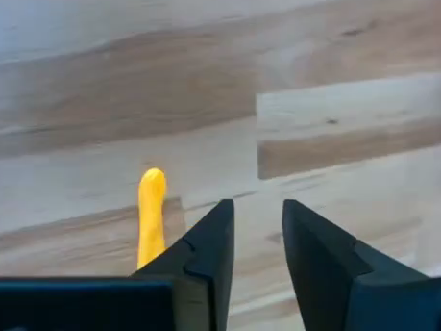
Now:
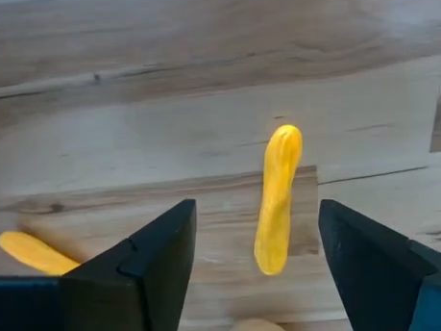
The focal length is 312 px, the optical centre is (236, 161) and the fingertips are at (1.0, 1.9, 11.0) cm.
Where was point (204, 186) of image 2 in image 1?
[89, 222]
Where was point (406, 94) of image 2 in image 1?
[236, 142]
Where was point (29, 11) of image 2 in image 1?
out of view
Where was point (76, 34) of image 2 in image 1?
out of view
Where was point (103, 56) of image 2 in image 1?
out of view
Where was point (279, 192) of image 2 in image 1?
[153, 220]
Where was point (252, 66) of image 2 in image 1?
[123, 126]
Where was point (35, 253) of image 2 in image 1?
out of view
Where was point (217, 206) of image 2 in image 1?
[103, 238]
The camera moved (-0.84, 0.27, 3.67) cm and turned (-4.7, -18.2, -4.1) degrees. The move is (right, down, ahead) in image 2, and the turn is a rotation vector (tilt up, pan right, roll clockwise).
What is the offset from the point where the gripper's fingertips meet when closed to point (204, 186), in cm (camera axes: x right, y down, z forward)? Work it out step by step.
Match in image 1: (89, 222)
Lens distortion: small
Corrected for the turn = (89, 222) rotated by (4.7, 18.2, 4.1) degrees = (196, 185)
Parallax in x = 196 - 204 = -8 px, too small to triangulate
Depth by eye ~ 12.1 cm
Right of the camera = (x - centre x) * depth / focal length = (204 - 236) * 12.1 / 312 = -1.2 cm
Down from the camera = (y - centre y) * depth / focal length = (186 - 161) * 12.1 / 312 = 1.0 cm
Offset = (right, down, depth) - fingertips = (-1.2, 1.0, 12.1) - (1.0, 1.9, 11.0) = (-2.2, -0.9, 1.1) cm
Between the fingers? maybe
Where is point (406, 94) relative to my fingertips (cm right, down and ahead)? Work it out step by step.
Match in image 1: (236, 142)
Lens distortion: small
Corrected for the turn = (236, 142) rotated by (4.7, 18.2, 4.1) degrees = (341, 118)
Parallax in x = 341 - 406 = -65 px
Pixels from centre = 341 - 236 = 105 px
Depth = (focal length * move right - pixels from centre * move ahead) / parallax = (312 * (-0.84) - 105 * 3.67) / (-65) = (-262.08 - 385.35) / (-65) = -647.43 / (-65) = 10.0 cm
Right of the camera = (x - centre x) * depth / focal length = (406 - 236) * 10.0 / 312 = 5.4 cm
Down from the camera = (y - centre y) * depth / focal length = (94 - 161) * 10.0 / 312 = -2.1 cm
Offset = (right, down, depth) - fingertips = (5.4, -2.1, 10.0) - (1.0, 1.9, 11.0) = (4.4, -4.0, -1.0) cm
Between the fingers? no
